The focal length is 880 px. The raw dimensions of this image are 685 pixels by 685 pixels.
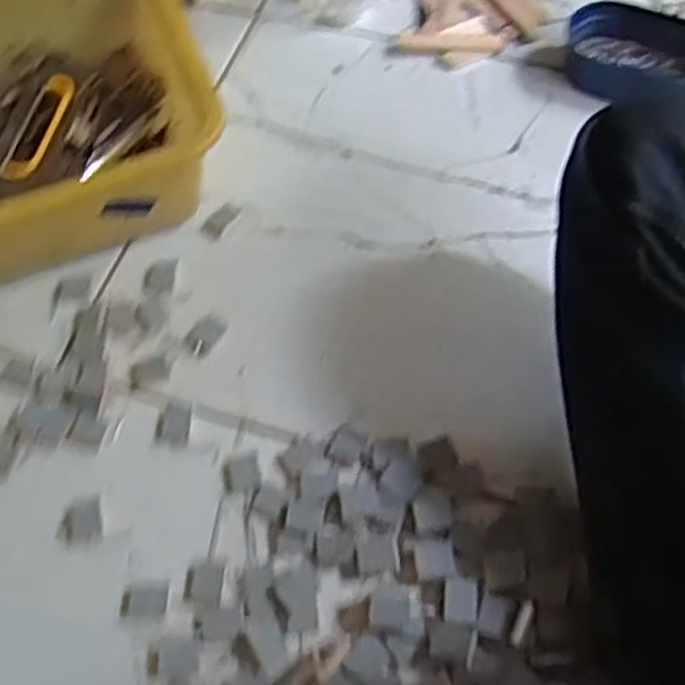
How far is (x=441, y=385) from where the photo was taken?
0.63 metres

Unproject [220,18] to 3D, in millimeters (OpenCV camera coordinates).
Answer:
(-119, -314, 812)

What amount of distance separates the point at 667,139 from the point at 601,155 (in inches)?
1.42

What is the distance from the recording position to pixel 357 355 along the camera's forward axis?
64.7cm

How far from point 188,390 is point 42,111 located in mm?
272

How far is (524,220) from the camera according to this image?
691mm

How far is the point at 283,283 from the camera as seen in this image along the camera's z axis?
67.3 centimetres

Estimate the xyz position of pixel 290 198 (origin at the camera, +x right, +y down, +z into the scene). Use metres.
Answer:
(-0.043, -0.119, 0.707)

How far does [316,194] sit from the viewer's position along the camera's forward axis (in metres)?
0.71

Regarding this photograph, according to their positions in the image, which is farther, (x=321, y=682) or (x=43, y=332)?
(x=43, y=332)

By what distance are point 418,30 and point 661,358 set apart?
0.46 m

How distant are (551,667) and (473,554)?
7.3 centimetres

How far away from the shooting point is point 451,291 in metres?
0.67

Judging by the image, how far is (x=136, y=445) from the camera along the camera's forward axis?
0.62 m

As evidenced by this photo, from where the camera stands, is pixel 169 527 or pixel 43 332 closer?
pixel 169 527

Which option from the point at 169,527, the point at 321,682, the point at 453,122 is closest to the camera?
the point at 321,682

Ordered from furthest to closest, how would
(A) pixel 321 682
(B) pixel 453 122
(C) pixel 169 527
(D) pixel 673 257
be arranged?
1. (B) pixel 453 122
2. (C) pixel 169 527
3. (A) pixel 321 682
4. (D) pixel 673 257

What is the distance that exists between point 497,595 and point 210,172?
1.272 ft

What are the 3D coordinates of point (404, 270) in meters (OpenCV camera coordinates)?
(0.048, -0.058, 0.679)

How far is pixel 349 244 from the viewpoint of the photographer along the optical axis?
2.263ft

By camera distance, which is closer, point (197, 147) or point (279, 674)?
point (279, 674)

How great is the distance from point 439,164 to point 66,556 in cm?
39.9

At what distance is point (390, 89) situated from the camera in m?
0.76
